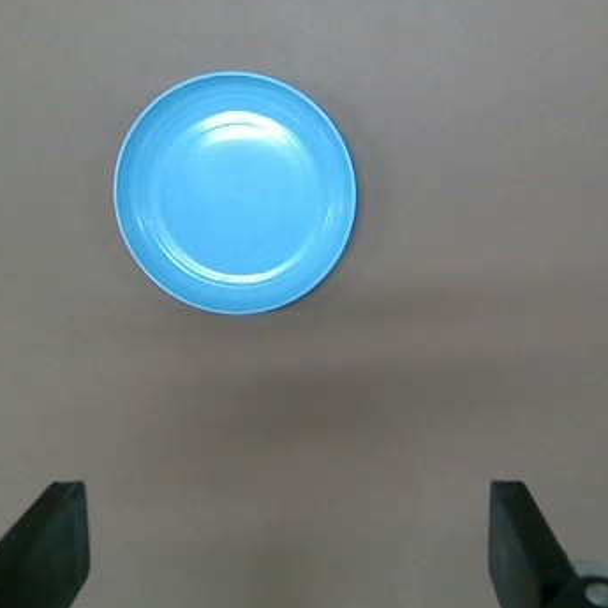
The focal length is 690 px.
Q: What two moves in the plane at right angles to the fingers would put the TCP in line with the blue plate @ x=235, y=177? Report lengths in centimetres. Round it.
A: 7 left, then 8 up
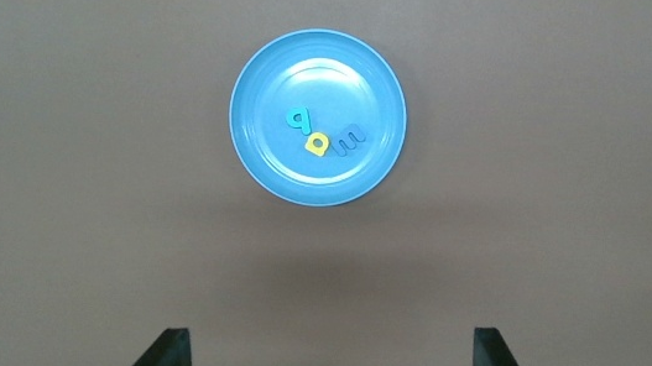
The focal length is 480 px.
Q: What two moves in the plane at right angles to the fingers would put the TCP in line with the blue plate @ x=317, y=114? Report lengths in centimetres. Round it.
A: 4 left, then 8 up
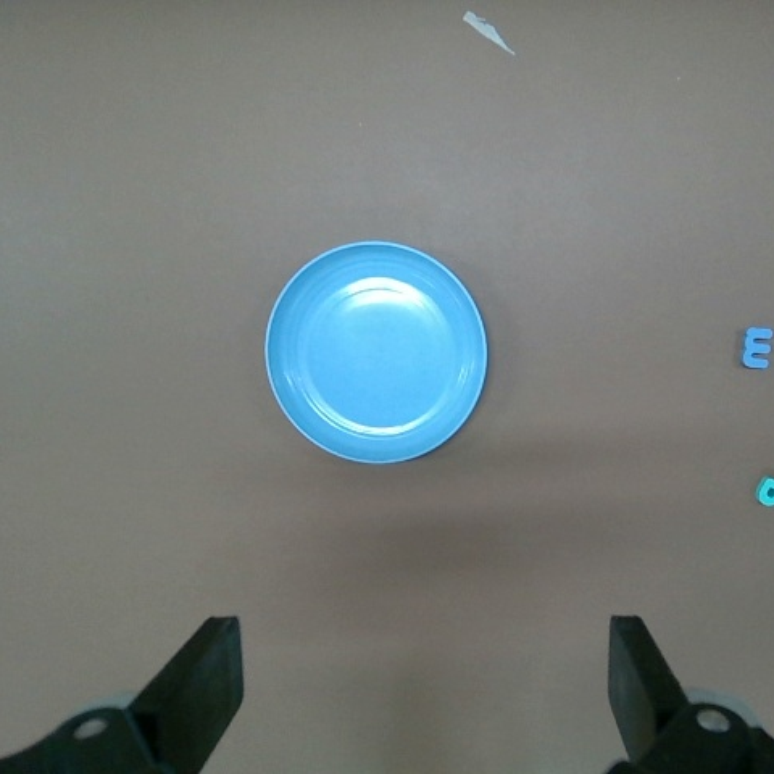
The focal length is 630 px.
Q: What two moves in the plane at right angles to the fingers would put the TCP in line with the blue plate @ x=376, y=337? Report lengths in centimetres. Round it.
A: 7 left, then 8 up
